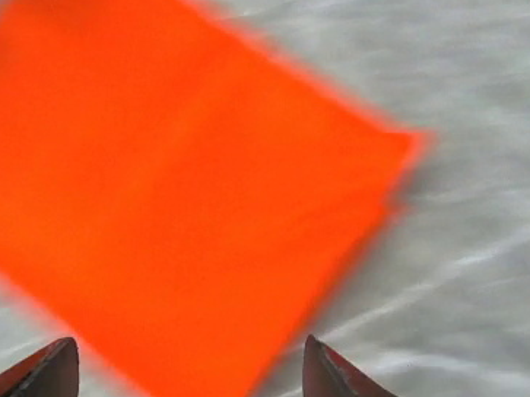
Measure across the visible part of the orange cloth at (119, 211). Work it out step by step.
Physical size ≈ 18.6 cm
Endpoints: (50, 311), (243, 36)
Size in the image = √((243 − 50)² + (311 − 36)²) = 336 px
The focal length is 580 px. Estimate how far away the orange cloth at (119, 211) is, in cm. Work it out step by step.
Depth = focal length × physical size / size in the image = 580 × 18.6 / 336 = 32.1 cm
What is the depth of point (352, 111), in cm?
30.3
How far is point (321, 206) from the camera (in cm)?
29.9
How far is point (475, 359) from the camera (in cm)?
29.6
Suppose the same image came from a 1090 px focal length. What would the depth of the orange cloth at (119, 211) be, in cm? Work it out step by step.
Depth = focal length × physical size / size in the image = 1090 × 18.6 / 336 = 60.3 cm
